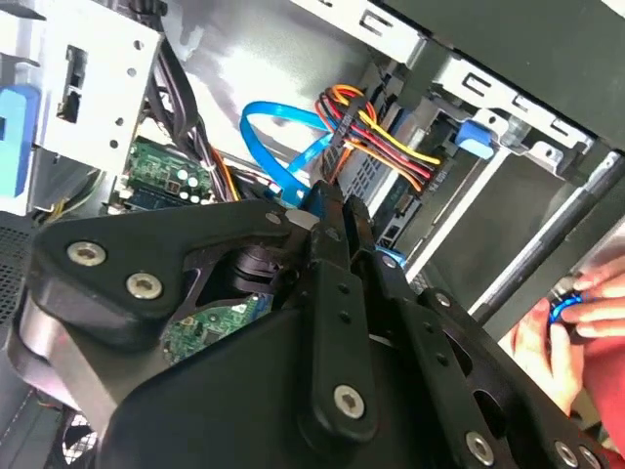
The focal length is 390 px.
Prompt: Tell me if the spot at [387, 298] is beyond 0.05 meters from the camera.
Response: yes

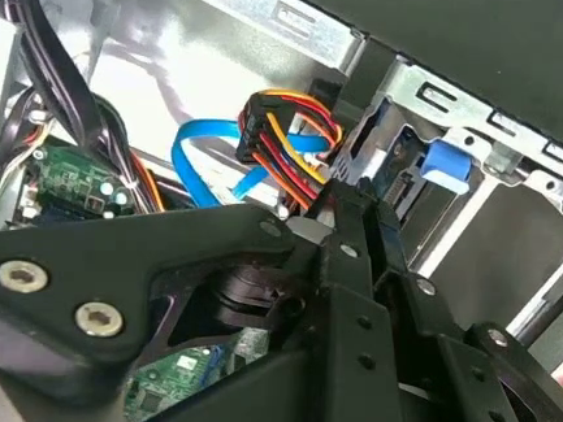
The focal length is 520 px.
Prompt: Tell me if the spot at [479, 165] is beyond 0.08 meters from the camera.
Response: yes

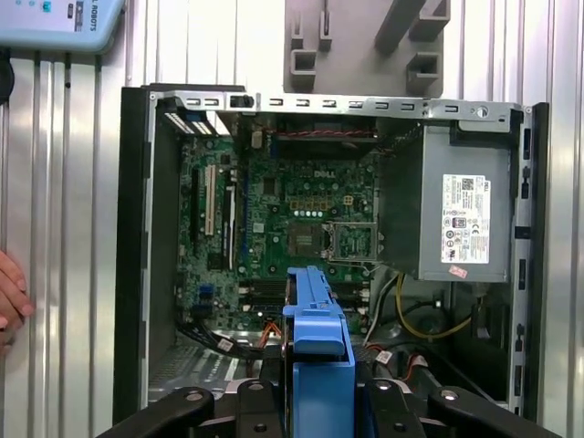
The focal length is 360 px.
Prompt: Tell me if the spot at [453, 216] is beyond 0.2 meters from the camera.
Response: yes

